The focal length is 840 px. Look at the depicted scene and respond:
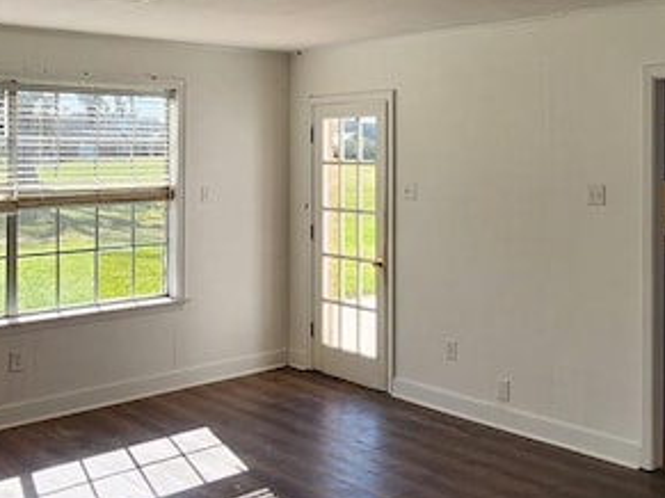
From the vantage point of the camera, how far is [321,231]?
6441 millimetres

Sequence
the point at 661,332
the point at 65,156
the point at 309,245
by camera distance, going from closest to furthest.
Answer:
1. the point at 661,332
2. the point at 65,156
3. the point at 309,245

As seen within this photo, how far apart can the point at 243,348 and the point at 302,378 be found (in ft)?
1.70

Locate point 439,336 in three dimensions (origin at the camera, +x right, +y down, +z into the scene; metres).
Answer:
(0.71, 0.56, 5.57)

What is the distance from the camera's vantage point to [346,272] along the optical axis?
20.5ft

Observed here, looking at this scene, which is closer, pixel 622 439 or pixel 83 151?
pixel 622 439

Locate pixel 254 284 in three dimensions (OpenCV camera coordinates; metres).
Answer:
(-0.58, 0.25, 6.56)

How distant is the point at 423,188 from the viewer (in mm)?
5581

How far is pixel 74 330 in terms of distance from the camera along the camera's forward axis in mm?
5651

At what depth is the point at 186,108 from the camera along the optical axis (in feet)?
19.6

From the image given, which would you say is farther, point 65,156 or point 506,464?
point 65,156

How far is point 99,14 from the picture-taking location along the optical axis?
4.70m

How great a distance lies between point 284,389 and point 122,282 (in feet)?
4.44

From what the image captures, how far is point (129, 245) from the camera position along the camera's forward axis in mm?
5924

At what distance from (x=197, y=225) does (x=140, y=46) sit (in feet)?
4.37

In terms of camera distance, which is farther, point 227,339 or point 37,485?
point 227,339

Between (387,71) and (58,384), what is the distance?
9.75ft

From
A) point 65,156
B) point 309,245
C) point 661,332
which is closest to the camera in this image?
point 661,332

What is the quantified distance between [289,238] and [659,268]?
124 inches

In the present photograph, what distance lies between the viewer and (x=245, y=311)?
653 centimetres

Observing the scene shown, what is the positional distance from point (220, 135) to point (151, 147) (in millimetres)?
532

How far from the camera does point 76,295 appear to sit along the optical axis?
5.73 metres

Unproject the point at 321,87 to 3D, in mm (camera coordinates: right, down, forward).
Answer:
(-83, -1226, 6271)
